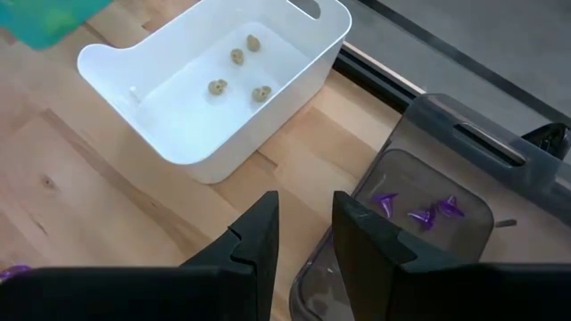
Compute the depth of point (291, 185) in camera coordinates.
0.270 m
Depth reading at point (305, 279)?
0.241 m
Depth to point (413, 30), please.
1.474 m
Is point (119, 63) in front of point (519, 95), as seen from the camera?
yes
How far does point (291, 185) sit from point (119, 63)?
0.184 m
How far is point (482, 197) from me, looking through this camera?
0.269 m
